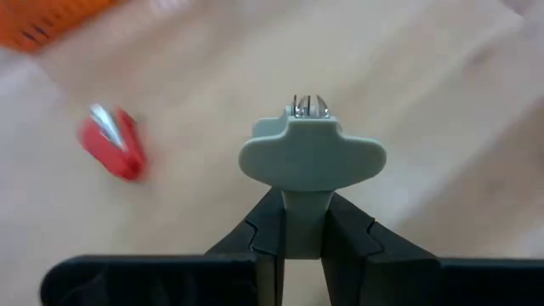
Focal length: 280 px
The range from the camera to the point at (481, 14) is 18.4 cm.
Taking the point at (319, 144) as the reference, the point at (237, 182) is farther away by 8.3 cm.
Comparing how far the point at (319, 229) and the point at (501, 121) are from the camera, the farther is the point at (501, 121).
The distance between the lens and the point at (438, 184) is 15.4 cm.
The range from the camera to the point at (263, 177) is 7.6 cm.
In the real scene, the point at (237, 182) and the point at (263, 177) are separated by 8.1 cm, point to point.
